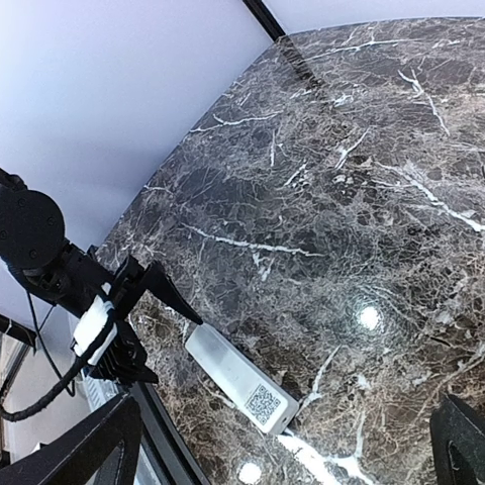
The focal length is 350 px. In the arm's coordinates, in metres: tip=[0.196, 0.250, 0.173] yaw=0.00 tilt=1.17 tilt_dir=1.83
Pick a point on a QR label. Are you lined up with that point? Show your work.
QR label: pixel (263, 403)
Where the gripper would land if lowered straight down: (411, 438)
Gap right in the picture ≈ -0.112 m
Gap up in the picture ≈ 0.039 m
Picture right, in the arm's axes = (cos(yaw), sin(yaw)) = (cos(0.00), sin(0.00)) = (1.000, 0.000)
Picture up, in the arm's axes = (-sin(yaw), cos(yaw)) = (0.000, 1.000)
Move = gap right * picture right + gap up * picture up = -0.112 * (1.000, 0.000) + 0.039 * (0.000, 1.000) = (-0.112, 0.039) m
Goal = tip + move = (0.196, 0.250) + (-0.112, 0.039) = (0.084, 0.289) m
Length of the move = sqrt((-0.112)^2 + 0.039^2) = 0.119 m
Lined up (within 0.02 m)? 0.119 >= 0.02, so no
